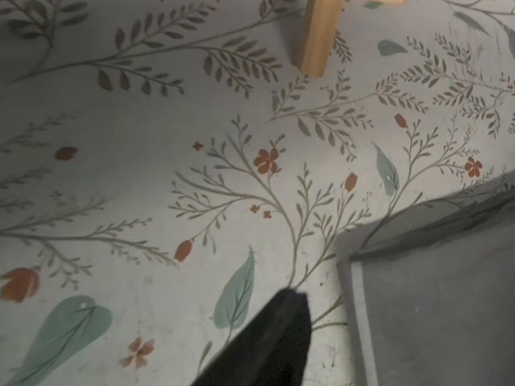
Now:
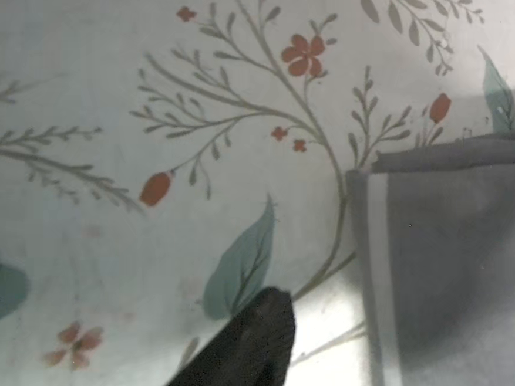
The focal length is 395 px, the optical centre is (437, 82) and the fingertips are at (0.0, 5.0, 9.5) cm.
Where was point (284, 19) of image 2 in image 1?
[254, 141]
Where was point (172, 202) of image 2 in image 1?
[193, 257]
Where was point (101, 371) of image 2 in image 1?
[154, 368]
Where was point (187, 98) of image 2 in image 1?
[199, 194]
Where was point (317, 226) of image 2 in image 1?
[280, 262]
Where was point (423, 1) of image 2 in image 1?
[335, 120]
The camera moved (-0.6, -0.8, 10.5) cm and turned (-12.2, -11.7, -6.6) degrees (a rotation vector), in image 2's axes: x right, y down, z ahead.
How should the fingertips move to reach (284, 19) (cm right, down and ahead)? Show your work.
Match in image 1: (254, 141)
Lens distortion: small
With the camera's turn undone = (254, 141) rotated by (12.2, 11.7, 6.6) degrees = (345, 40)
Parallax in x = 345 - 284 = 61 px
Pixels from centre = 345 - 437 = -92 px
Depth = (focal length · move right - pixels from centre · move ahead) / parallax = (395 · (-0.6) - (-92) · 10.5) / 61 = (-237 - (-966)) / 61 = 729 / 61 = 12.0 cm
Right of the camera = (x - centre x) · depth / focal length = (284 - 437) · 12.0 / 395 = -4.6 cm
Down from the camera = (y - centre y) · depth / focal length = (19 - 82) · 12.0 / 395 = -1.9 cm
From the fingertips = (right, down, depth) - fingertips = (-4.6, -1.9, 12.0) - (0.0, 5.0, 9.5) = (-4.6, -6.9, 2.5) cm
If I closed now, would that point be between the fingertips? no
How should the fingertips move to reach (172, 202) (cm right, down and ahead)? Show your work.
Match in image 1: (193, 257)
Lens distortion: small
With the camera's turn undone = (193, 257) rotated by (12.2, 11.7, 6.6) degrees = (292, 132)
Parallax in x = 292 - 172 = 120 px
Pixels from centre = 292 - 437 = -145 px
Depth = (focal length · move right - pixels from centre · move ahead) / parallax = (395 · (-0.6) - (-145) · 10.5) / 120 = (-237 - (-1522.5)) / 120 = 1285.5 / 120 = 10.7 cm
Right of the camera ≈ -7.2 cm
Down from the camera ≈ 3.0 cm
From the fingertips = (right, down, depth) - fingertips = (-7.2, 3.0, 10.7) - (0.0, 5.0, 9.5) = (-7.2, -2.0, 1.2) cm
If I closed now, would that point be between the fingertips? no
